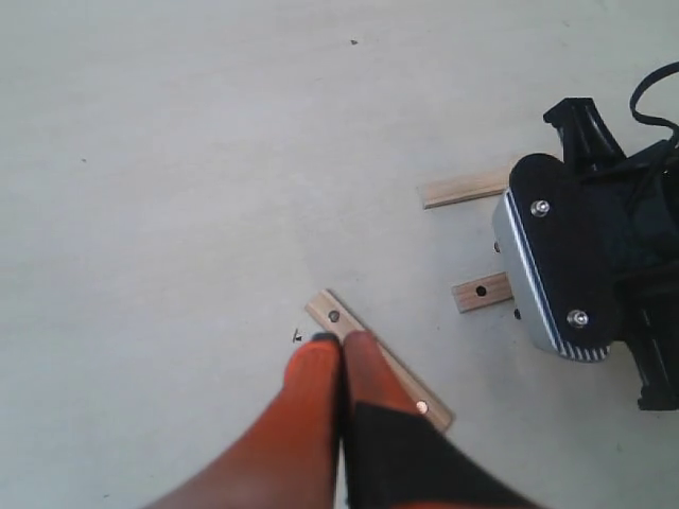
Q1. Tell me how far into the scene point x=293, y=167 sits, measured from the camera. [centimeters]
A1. 37.7 centimetres.

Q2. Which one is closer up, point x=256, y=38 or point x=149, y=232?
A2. Point x=149, y=232.

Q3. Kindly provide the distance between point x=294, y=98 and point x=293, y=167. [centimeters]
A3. 6.2 centimetres.

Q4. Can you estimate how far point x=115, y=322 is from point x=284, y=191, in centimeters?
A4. 13.7 centimetres.

